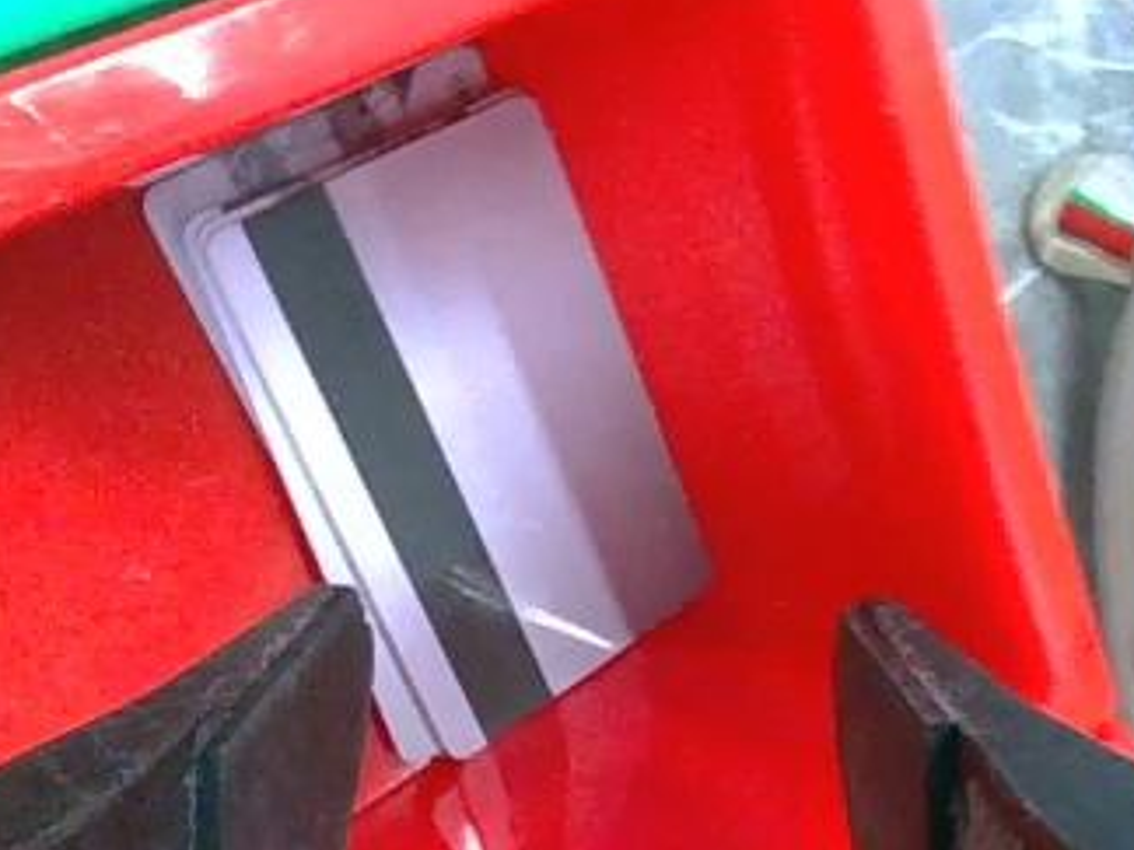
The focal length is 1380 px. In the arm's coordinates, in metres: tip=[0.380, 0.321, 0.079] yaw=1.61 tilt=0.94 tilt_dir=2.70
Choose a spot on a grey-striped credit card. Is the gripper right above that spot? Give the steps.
Grey-striped credit card: pixel (404, 306)
Where the gripper would land: (410, 538)
Gap right in the picture ≈ -0.001 m
Gap up in the picture ≈ 0.033 m
Picture right, in the arm's axes = (cos(yaw), sin(yaw)) = (cos(1.61), sin(1.61)) = (-0.039, 0.999)
Picture up, in the arm's axes = (-sin(yaw), cos(yaw)) = (-0.999, -0.039)
Move = gap right · picture right + gap up · picture up = -0.001 · (-0.039, 0.999) + 0.033 · (-0.999, -0.039) = (-0.033, -0.002) m
Target = tip + move = (0.380, 0.321) + (-0.033, -0.002) = (0.347, 0.319) m
Distance to move = √((-0.033)² + (-0.002)²) = 0.033 m
Lined up (within 0.02 m)? 0.033 ≥ 0.02, so no
